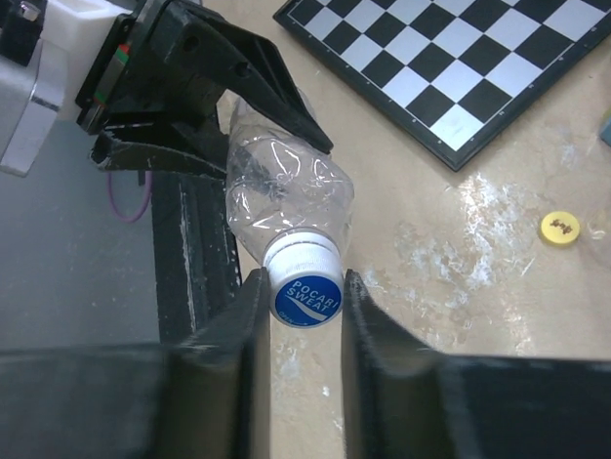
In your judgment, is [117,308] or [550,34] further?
[117,308]

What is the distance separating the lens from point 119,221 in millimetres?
514

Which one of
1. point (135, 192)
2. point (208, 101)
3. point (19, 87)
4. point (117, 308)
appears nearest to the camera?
point (19, 87)

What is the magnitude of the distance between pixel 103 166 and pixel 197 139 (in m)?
0.061

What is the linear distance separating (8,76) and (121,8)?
0.222 feet

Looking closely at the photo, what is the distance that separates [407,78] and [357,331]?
36.9 cm

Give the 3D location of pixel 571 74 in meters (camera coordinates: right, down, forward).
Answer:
(0.252, -0.146, 0.356)

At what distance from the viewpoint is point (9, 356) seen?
0.034 meters

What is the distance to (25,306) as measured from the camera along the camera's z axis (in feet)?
1.772

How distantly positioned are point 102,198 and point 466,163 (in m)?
0.470

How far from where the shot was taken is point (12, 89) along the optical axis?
4.89 inches

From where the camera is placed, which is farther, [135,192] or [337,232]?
[135,192]

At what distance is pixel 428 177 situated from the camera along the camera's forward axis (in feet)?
1.254

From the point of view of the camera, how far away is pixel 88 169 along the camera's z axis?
56.4 centimetres

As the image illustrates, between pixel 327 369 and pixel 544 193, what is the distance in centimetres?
25.8

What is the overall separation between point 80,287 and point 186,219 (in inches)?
7.12

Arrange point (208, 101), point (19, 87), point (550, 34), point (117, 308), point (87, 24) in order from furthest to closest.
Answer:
point (117, 308)
point (550, 34)
point (208, 101)
point (87, 24)
point (19, 87)

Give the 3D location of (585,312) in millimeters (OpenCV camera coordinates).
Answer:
(228, 68, 305)

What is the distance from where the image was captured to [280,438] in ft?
1.215

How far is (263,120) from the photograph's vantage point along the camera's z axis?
0.220m

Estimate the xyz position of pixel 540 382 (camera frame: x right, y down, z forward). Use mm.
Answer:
(20, 13, 31)

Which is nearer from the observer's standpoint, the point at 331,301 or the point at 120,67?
the point at 331,301

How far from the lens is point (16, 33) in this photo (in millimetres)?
121
